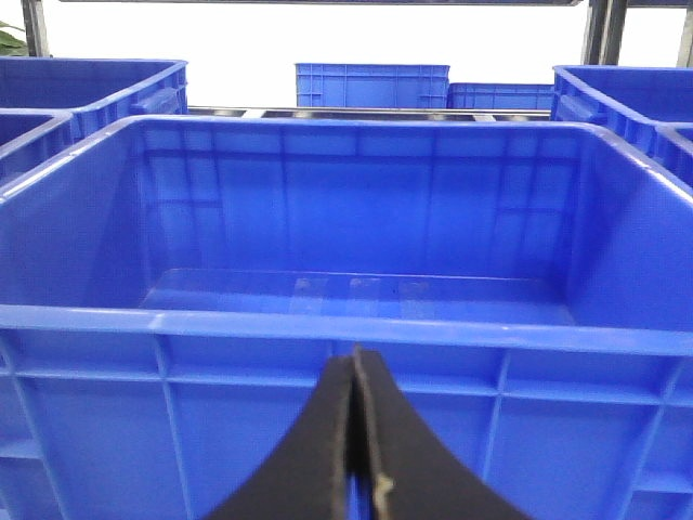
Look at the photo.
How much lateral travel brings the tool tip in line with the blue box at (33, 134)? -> left by 0.259 m
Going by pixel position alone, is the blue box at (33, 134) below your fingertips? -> no
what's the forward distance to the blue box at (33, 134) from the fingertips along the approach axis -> 0.345 m
